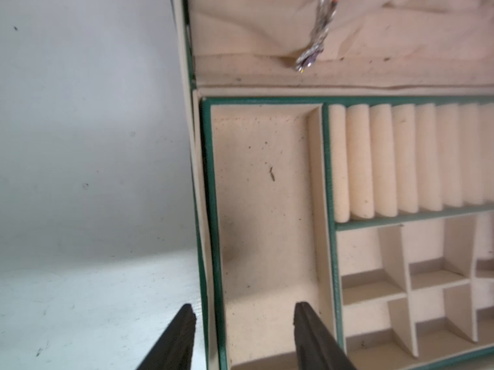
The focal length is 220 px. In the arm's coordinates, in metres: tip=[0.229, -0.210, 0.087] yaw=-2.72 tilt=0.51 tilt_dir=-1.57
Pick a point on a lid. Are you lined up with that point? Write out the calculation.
Lid: at (400, 40)
Spot straight below the gripper: (235, 283)
Error right in the picture ≈ 0.087 m
Error up in the picture ≈ 0.125 m
Picture right, in the arm's axes = (cos(yaw), sin(yaw)) = (cos(-2.72), sin(-2.72)) = (-0.912, -0.409)
Picture up, in the arm's axes = (-sin(yaw), cos(yaw)) = (0.409, -0.912)
Move = error right * picture right + error up * picture up = 0.087 * (-0.912, -0.409) + 0.125 * (0.409, -0.912) = (-0.028, -0.150) m
Goal = tip + move = (0.229, -0.210) + (-0.028, -0.150) = (0.201, -0.360) m
Distance to move = sqrt((-0.028)^2 + (-0.150)^2) = 0.153 m
Lined up (within 0.02 m)? 0.153 >= 0.02, so no
